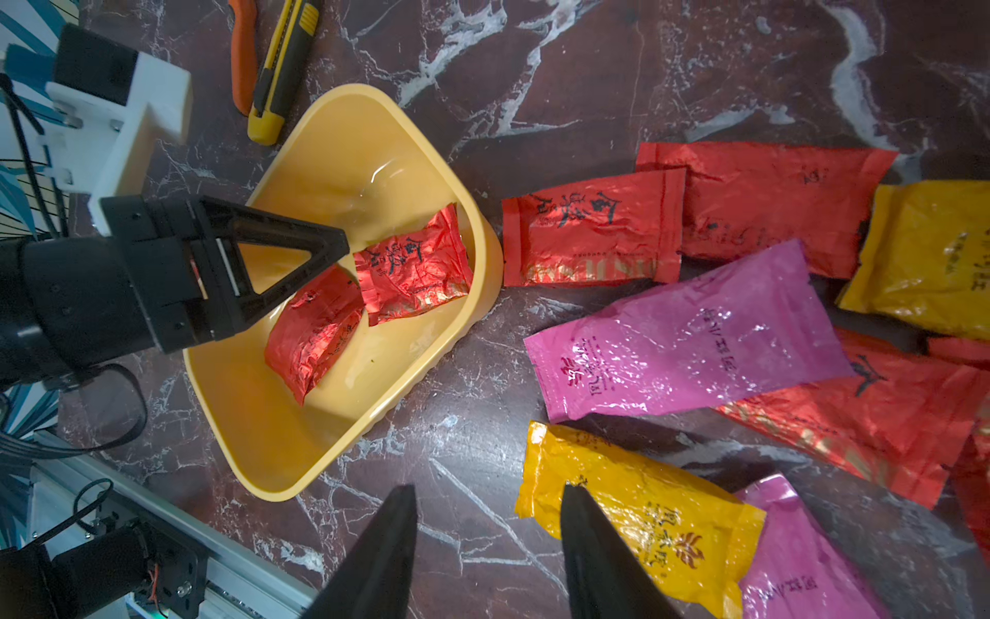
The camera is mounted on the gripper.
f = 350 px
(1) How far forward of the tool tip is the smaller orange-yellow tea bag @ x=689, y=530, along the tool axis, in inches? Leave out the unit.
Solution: 1.7
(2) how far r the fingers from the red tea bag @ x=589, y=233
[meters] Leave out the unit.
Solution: 0.143
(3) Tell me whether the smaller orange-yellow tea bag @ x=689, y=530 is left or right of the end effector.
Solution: right
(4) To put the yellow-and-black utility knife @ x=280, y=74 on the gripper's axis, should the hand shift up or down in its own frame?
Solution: up
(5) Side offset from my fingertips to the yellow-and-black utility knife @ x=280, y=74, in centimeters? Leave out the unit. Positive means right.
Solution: -17.8
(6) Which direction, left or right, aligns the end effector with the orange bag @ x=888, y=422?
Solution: right
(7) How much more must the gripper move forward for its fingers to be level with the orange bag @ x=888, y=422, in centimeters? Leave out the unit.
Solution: 4.8
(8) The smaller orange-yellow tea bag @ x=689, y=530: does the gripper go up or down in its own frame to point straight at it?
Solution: down
